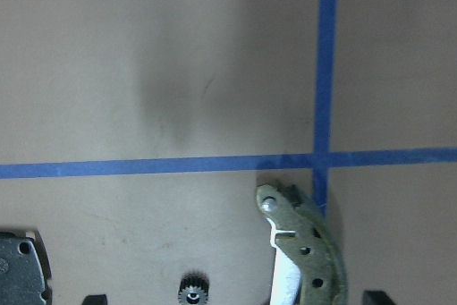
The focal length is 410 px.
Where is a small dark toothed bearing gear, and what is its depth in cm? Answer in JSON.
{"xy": [192, 294], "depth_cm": 29.1}
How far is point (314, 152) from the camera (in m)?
0.260
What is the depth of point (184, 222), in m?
0.280
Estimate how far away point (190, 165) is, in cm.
26.6
